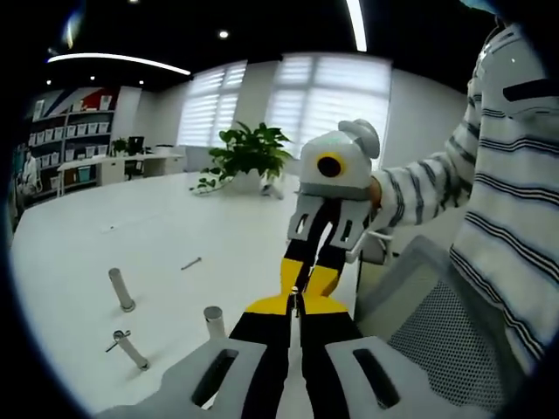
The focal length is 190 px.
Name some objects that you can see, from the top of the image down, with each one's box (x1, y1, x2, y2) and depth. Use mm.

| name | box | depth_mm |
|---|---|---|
| green potted plant | [191, 121, 292, 193] | 824 |
| metal cylinder post | [204, 306, 226, 339] | 151 |

